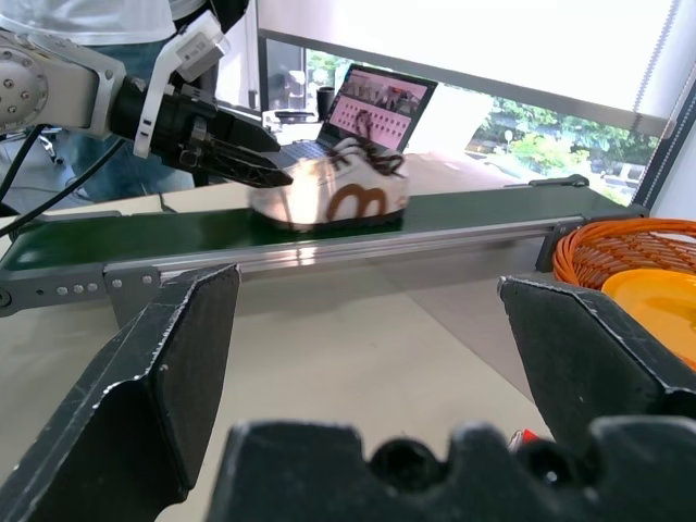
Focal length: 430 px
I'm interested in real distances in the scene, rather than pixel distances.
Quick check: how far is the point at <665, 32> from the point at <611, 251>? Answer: A string stretched from the point at <665, 32> to the point at <611, 251> would measure 0.415 meters.
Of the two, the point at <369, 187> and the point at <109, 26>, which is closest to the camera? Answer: Of the point at <369, 187> and the point at <109, 26>, the shallower in depth is the point at <369, 187>.
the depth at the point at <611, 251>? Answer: The point at <611, 251> is at a depth of 0.451 meters.
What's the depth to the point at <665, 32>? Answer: The estimated depth of the point at <665, 32> from the camera is 0.627 meters.
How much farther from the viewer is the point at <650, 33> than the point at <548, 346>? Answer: From the viewpoint, the point at <650, 33> is farther than the point at <548, 346> by approximately 0.547 meters.
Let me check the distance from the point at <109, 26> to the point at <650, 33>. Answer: The vector from the point at <109, 26> to the point at <650, 33> has a length of 0.890 meters.
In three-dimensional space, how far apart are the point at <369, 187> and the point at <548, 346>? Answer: The Euclidean distance from the point at <369, 187> to the point at <548, 346> measures 0.308 meters.
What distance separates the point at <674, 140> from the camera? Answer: The camera's distance to the point at <674, 140> comes out to 0.676 meters.
